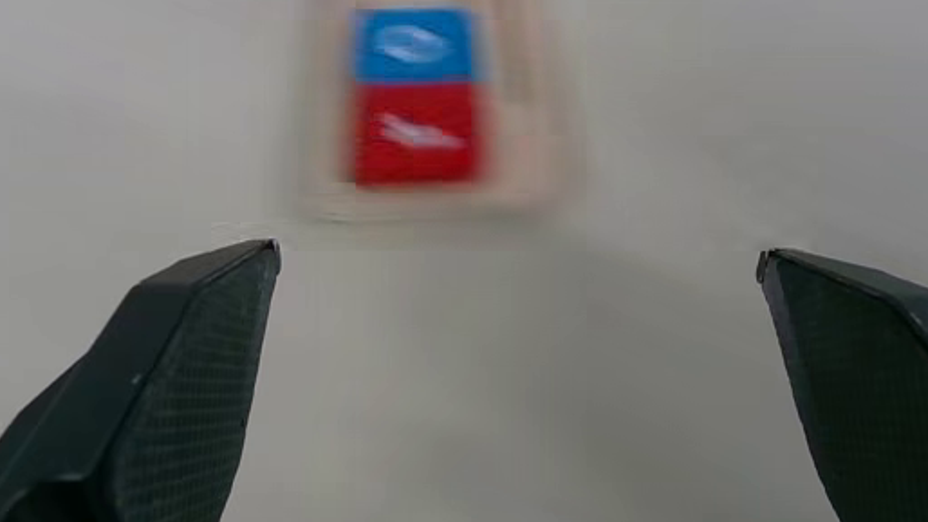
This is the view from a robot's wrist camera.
Quick check: width of the red block at column 417, row 136?
Around 1.3 in across.
Estimate how far from the lens the red block at column 417, row 136 is.
Roughly 7.6 in from the viewpoint.
